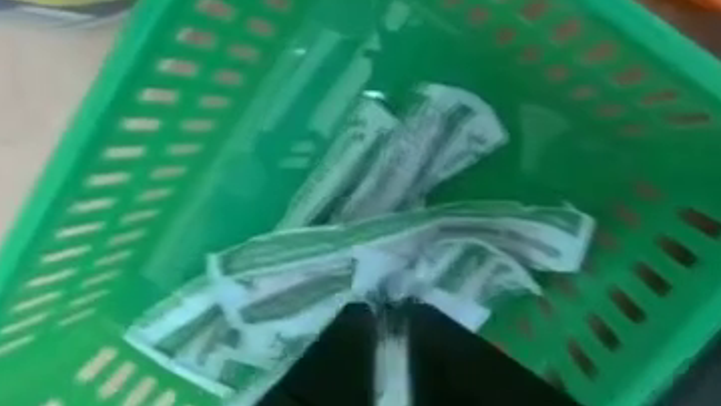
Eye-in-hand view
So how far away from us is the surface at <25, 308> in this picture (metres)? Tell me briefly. Depth: 0.137 metres.
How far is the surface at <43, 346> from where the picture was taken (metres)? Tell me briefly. Looks like 0.155 metres.
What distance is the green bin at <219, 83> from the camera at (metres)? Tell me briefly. Depth: 0.150 metres.
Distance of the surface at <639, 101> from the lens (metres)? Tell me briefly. Looks like 0.128 metres.
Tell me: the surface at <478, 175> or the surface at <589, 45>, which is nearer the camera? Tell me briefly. Going with the surface at <589, 45>.
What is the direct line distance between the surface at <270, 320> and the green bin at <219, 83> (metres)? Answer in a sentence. My estimate is 0.057 metres.
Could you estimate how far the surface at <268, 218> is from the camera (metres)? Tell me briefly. 0.170 metres or so.
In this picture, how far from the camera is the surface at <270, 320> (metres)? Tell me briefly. Somewhere near 0.154 metres.
